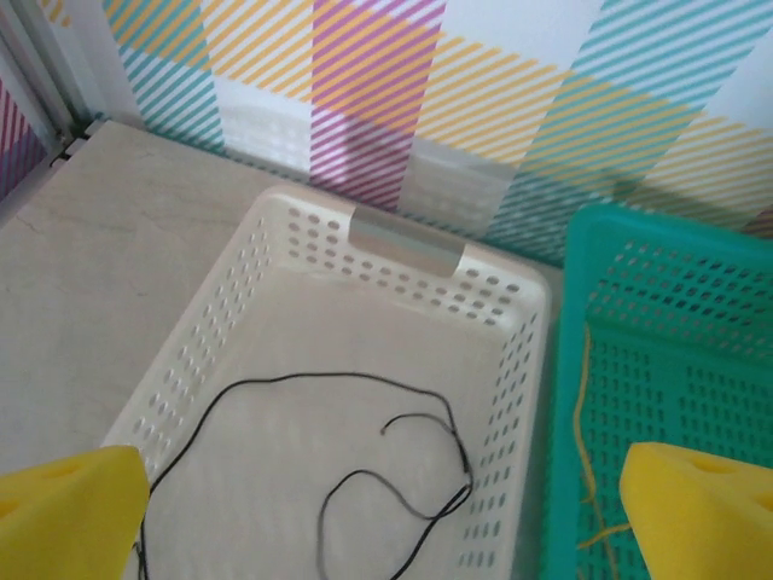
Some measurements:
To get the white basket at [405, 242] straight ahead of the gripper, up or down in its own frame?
down

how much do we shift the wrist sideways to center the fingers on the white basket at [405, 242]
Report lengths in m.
right 0.017

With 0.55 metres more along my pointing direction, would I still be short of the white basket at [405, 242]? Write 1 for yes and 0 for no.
0

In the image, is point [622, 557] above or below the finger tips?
below

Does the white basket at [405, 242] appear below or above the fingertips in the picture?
above

